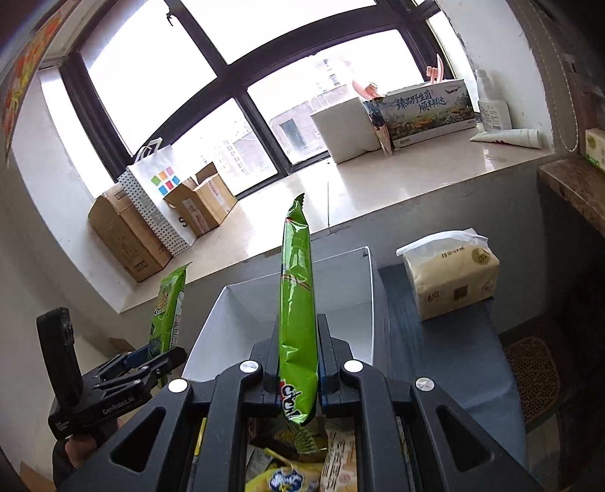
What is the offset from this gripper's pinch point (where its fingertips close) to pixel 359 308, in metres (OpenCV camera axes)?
(0.106, 0.044, 0.261)

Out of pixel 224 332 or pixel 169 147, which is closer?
pixel 224 332

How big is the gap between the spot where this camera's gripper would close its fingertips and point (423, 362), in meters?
0.243

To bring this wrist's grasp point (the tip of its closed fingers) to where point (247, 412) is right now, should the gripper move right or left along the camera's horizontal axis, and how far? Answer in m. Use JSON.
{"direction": "left", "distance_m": 0.018}

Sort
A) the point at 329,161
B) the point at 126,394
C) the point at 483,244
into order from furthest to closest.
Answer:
the point at 329,161 → the point at 483,244 → the point at 126,394

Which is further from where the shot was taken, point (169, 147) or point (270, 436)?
point (169, 147)

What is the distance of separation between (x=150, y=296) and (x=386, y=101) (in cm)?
91.3

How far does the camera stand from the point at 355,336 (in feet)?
1.157

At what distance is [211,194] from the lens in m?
0.812

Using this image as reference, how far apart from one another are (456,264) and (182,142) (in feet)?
3.586

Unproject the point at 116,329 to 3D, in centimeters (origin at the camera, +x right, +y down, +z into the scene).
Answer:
(-89.4, 33.3, 85.2)

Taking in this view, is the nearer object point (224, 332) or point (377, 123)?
point (224, 332)

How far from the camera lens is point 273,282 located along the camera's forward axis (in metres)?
0.406

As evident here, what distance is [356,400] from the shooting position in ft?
0.209

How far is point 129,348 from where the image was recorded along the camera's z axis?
95.8 cm

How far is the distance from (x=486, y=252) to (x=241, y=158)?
36.75 inches

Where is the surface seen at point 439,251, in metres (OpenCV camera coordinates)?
(0.198, -0.015, 0.284)

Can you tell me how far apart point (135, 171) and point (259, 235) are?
56.3 centimetres

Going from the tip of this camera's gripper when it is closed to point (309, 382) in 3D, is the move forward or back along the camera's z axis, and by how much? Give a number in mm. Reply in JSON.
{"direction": "back", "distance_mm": 53}

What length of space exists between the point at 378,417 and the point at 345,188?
1.691ft

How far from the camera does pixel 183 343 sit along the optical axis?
2.488ft

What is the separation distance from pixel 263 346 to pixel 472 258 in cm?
30.1

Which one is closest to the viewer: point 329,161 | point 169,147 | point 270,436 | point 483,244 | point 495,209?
point 483,244

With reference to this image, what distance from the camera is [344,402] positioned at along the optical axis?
0.208ft

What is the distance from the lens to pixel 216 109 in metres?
0.769

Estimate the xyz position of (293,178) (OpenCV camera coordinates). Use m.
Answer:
(-0.018, -0.305, 0.811)

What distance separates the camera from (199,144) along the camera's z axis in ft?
2.848
